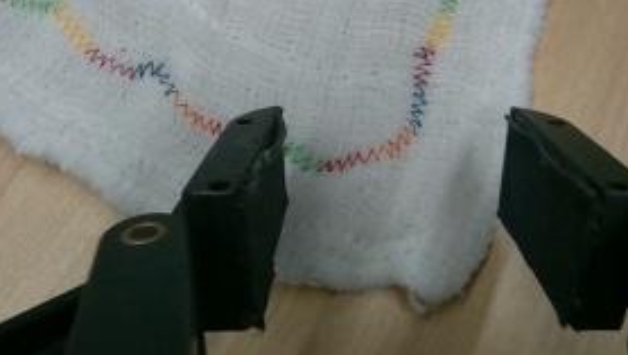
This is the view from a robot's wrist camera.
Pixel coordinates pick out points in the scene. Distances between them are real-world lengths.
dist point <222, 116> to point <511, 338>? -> About 8.3 centimetres, straight-line.
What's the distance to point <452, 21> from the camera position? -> It's roughly 12.8 centimetres from the lens.
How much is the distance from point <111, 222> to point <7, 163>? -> My estimate is 2.9 centimetres.
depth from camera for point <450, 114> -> Maybe 11.9 centimetres.
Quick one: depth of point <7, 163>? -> About 11.9 centimetres.
